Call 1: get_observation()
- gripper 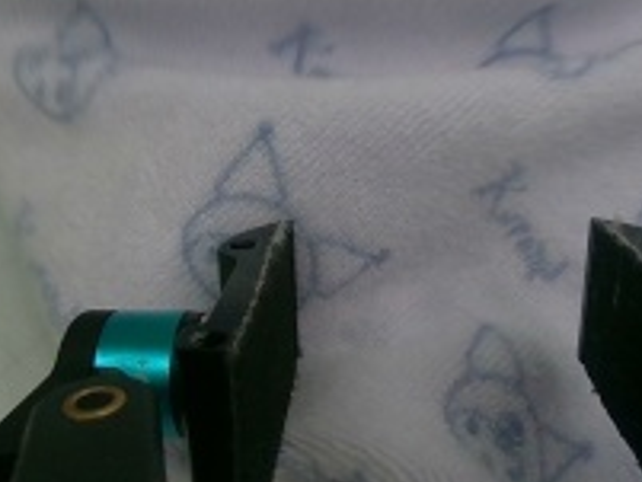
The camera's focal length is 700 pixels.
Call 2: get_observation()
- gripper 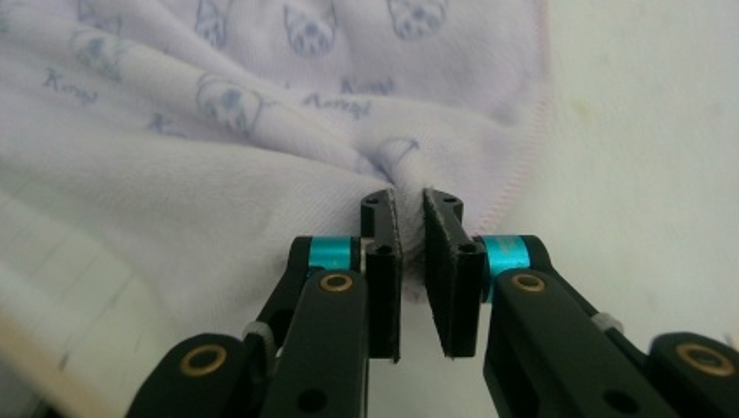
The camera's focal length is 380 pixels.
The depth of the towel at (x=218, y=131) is 16cm.
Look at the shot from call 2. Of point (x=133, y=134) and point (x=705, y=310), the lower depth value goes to point (x=705, y=310).
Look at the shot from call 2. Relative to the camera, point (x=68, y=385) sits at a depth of 13cm.
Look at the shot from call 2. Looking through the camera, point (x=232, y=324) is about 12cm away.
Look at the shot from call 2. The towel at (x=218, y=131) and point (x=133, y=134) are 4cm apart.
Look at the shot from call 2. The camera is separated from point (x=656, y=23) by 19cm.
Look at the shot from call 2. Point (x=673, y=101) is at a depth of 17cm.
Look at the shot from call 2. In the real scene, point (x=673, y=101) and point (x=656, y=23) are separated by 5cm, point to point.
